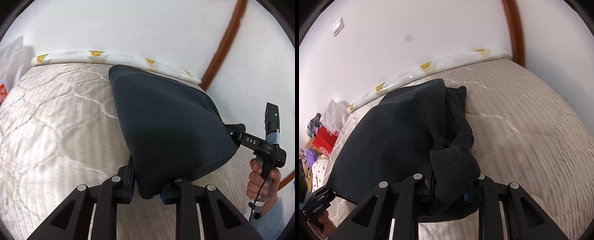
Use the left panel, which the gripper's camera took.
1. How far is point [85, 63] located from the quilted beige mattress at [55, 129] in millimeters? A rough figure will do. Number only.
352
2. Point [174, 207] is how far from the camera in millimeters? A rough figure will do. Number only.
136
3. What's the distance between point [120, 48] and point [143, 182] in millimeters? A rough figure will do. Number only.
529
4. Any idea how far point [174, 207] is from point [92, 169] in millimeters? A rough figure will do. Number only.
132
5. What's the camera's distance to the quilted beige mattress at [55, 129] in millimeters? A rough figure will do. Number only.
152
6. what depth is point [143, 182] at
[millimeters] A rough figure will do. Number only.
92
